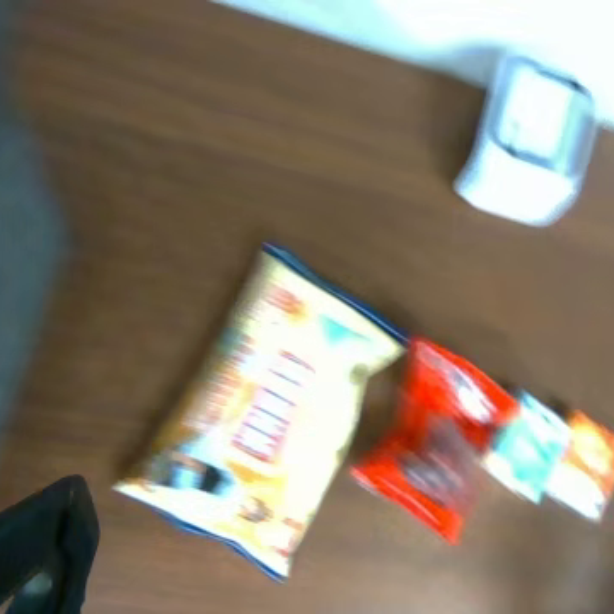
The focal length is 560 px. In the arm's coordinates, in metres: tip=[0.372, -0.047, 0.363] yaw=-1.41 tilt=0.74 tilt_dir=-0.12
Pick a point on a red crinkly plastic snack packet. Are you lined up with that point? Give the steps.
Red crinkly plastic snack packet: pixel (422, 469)
Where the gripper would land if it went straight down: (257, 460)
Offset right in the image ≈ 0.127 m
Offset up in the image ≈ -0.006 m
Image right, in the arm's axes = (cos(yaw), sin(yaw)) = (cos(-1.41), sin(-1.41)) = (0.160, -0.987)
Image up, in the arm's axes = (-sin(yaw), cos(yaw)) = (0.987, 0.160)
Move = offset right × image right + offset up × image up = 0.127 × (0.160, -0.987) + (-0.006) × (0.987, 0.160) = (0.014, -0.126) m
New position = tip + move = (0.372, -0.047) + (0.014, -0.126) = (0.386, -0.173) m
Distance to move = √(0.014² + (-0.126)²) = 0.127 m
Lined up (within 0.02 m)? 0.127 ≥ 0.02, so no
